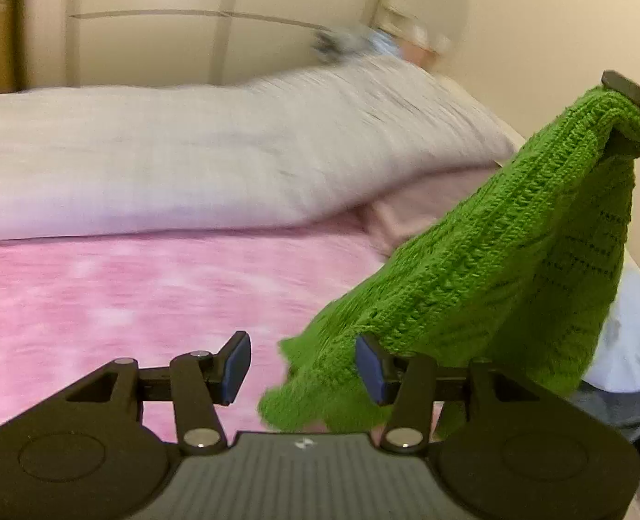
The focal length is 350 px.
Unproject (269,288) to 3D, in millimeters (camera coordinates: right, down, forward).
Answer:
(-91, 51, 627)

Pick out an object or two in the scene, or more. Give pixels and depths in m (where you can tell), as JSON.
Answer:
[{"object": "pink bedspread", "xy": [101, 302], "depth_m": 0.503}, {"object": "folded grey-white duvet", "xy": [171, 163], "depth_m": 0.629}, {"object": "green knitted garment", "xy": [504, 265]}, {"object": "pinkish pillow", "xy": [421, 209], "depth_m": 0.736}]

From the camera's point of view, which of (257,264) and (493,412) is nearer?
(493,412)

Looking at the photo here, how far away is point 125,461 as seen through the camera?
47mm

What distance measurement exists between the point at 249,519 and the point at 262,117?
0.898 m

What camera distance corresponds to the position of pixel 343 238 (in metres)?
0.769

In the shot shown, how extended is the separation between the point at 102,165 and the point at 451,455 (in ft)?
2.360

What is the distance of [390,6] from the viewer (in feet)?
4.646

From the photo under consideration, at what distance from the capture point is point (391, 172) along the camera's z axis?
721 millimetres

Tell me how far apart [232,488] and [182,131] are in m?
0.795

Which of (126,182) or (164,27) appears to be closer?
(126,182)

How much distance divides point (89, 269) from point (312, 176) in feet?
1.575

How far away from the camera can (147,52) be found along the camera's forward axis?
4.615ft

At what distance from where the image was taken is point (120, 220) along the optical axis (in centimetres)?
57.7

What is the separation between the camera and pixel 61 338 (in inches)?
17.07

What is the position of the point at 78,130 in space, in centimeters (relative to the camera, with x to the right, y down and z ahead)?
(-55.1, -29.6, 60.6)

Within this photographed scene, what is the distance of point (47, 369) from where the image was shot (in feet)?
1.284

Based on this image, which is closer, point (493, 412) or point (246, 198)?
point (493, 412)
